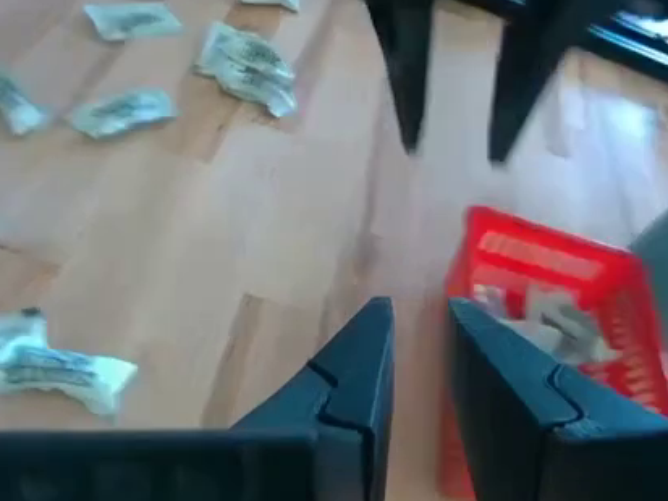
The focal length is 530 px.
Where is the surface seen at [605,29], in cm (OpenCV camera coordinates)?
(30.3, -24.6, 55.3)

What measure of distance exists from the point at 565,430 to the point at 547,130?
0.435 meters

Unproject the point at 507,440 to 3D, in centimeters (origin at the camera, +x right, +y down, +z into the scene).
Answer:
(2.5, 2.8, 7.5)

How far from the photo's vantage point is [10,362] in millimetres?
227

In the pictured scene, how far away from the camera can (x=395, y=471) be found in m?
0.249

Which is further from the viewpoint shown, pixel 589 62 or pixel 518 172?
pixel 589 62

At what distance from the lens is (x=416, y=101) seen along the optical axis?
20.8cm

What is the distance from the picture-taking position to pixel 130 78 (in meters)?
0.351

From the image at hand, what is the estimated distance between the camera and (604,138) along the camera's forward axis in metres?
0.459

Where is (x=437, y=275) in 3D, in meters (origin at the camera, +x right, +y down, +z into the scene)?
(0.064, 0.015, 0.322)

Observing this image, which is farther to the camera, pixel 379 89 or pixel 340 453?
pixel 379 89

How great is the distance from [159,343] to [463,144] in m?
0.265

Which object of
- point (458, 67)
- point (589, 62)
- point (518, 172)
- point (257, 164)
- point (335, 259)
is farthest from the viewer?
point (589, 62)

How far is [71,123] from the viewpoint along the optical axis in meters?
0.318

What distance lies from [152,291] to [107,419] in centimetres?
6.4

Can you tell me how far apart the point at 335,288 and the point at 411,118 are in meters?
0.119

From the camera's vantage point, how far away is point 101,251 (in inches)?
10.94

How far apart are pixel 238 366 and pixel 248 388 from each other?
0.040ft

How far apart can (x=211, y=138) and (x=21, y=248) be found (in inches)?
4.89

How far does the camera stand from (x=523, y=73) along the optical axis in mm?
214

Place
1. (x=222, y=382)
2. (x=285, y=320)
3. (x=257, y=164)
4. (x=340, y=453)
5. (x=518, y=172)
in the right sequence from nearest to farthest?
1. (x=340, y=453)
2. (x=222, y=382)
3. (x=285, y=320)
4. (x=257, y=164)
5. (x=518, y=172)

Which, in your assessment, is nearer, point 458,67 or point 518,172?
point 518,172

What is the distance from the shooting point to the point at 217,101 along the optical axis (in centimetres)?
36.0
